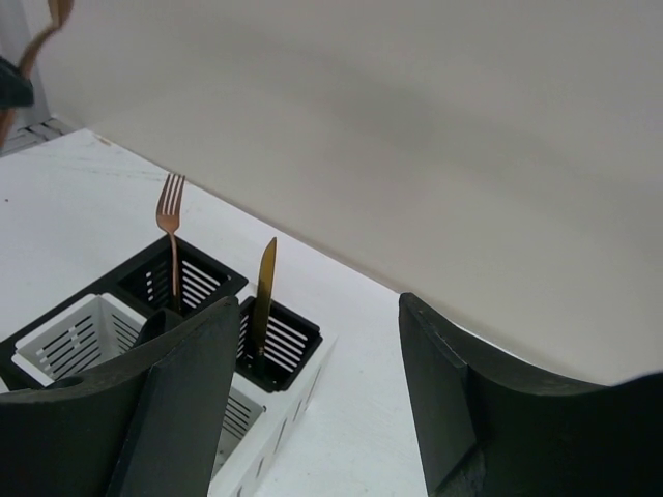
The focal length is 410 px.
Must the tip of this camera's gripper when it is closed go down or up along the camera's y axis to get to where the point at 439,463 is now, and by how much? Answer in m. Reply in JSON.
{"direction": "down", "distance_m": 0.029}

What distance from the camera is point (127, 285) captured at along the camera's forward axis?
15.46 inches

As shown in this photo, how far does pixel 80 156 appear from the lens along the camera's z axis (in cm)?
69.4

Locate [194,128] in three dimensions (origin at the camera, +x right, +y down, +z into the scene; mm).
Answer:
(-221, -194, 646)

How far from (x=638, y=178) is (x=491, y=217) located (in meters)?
0.156

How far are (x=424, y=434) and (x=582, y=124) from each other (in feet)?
1.404

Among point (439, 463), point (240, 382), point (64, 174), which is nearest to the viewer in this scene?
point (439, 463)

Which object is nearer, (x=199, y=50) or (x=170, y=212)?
(x=170, y=212)

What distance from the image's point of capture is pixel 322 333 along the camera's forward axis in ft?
1.295

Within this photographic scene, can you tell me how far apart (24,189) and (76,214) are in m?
0.094

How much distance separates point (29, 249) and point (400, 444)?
0.534 metres

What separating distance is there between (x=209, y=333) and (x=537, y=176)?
0.457m

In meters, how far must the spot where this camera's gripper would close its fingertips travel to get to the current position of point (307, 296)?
0.448

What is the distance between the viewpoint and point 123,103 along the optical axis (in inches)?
26.74

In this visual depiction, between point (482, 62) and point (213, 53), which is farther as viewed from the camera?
point (213, 53)

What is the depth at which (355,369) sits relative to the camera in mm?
527

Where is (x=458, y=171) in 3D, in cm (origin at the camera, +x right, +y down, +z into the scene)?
(15.4, -9.9, 50.3)

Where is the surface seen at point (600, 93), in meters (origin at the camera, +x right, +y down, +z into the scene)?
(0.263, -0.156, 0.399)

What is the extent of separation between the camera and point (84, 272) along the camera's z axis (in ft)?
1.738

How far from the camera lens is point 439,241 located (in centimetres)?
56.9

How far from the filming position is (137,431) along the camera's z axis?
0.072 metres

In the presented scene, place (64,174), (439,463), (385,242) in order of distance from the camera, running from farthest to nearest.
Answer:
1. (64,174)
2. (385,242)
3. (439,463)

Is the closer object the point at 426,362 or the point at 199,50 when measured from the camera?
the point at 426,362

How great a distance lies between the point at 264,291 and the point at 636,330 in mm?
476

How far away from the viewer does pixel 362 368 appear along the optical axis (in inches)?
20.82

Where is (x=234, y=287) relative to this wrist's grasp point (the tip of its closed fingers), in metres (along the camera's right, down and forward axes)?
(-0.093, 0.017, 0.259)

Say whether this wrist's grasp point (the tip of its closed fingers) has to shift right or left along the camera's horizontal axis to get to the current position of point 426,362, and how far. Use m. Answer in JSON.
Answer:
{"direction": "right", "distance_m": 0.029}
